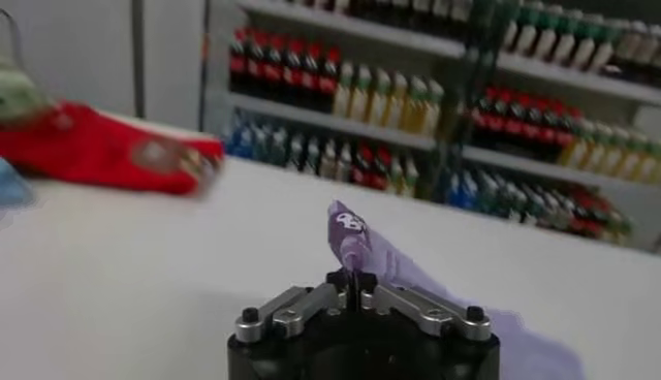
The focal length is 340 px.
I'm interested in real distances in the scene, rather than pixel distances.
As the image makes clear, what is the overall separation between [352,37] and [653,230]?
1568mm

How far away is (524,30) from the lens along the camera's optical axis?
1.228 m

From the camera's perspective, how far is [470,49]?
47.68 inches

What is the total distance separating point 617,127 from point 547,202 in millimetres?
401

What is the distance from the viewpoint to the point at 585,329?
40.6cm

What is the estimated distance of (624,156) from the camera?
1.370 m

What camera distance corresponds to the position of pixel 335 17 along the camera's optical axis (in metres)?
1.216

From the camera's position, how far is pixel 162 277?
33.9cm

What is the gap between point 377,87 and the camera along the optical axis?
1326mm

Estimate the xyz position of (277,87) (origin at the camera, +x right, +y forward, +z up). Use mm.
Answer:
(-209, 1336, 424)

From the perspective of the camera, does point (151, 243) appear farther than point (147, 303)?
Yes

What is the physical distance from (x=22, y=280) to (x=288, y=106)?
1.107m

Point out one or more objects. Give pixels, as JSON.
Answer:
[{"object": "lavender T-shirt", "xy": [356, 240]}]

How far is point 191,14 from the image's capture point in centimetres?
179.5

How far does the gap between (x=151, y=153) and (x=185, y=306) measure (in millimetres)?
284

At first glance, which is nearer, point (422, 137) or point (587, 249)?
point (587, 249)

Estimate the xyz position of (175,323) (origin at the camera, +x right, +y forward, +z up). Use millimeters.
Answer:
(-137, 298, -113)

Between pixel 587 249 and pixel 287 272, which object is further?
pixel 587 249
